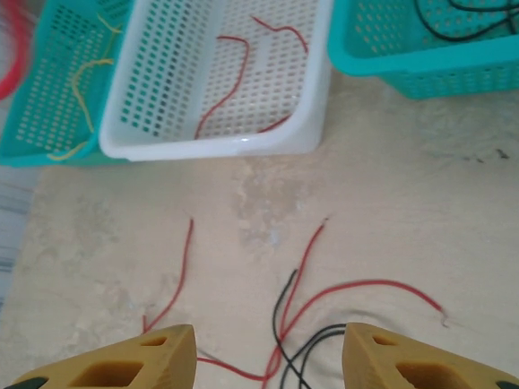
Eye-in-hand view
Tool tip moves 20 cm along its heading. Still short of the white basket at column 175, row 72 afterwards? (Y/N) Y.
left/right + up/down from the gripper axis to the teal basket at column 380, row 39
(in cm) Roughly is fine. It's 9 cm right and 7 cm up.
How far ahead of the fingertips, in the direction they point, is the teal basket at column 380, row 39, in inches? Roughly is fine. Around 11 in to go.
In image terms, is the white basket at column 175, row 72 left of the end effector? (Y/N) Y.
